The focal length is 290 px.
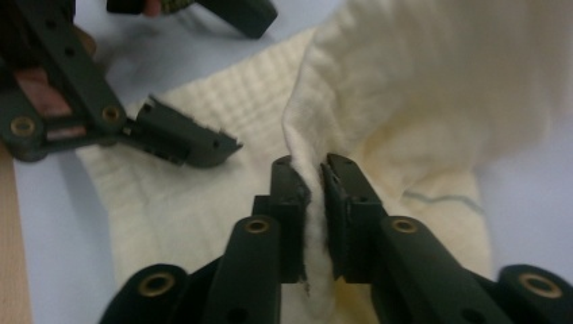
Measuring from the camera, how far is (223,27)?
18.2cm

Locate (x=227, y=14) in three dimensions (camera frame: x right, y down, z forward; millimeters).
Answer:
(-32, -81, 161)

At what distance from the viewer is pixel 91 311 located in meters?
0.11

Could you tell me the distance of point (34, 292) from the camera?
0.12 metres

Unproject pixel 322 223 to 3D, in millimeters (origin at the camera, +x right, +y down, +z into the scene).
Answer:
(10, 17, 81)

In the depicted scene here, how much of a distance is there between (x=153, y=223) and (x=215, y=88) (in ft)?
0.22

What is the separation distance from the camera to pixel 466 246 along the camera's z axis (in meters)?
0.09

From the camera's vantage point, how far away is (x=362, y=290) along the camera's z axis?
80mm

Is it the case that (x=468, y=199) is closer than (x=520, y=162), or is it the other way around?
(x=468, y=199)

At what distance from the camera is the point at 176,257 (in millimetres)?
113

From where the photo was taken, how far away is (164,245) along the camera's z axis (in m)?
0.12

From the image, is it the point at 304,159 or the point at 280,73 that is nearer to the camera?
the point at 304,159

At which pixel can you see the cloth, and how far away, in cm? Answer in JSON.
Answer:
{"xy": [379, 101], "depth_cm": 9.4}

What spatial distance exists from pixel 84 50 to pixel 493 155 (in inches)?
5.63

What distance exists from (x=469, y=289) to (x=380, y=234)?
0.066 feet

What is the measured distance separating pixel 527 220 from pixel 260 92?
0.12 metres

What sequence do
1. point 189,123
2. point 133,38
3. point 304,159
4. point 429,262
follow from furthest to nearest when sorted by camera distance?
point 133,38 → point 189,123 → point 304,159 → point 429,262

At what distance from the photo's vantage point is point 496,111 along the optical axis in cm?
10.2
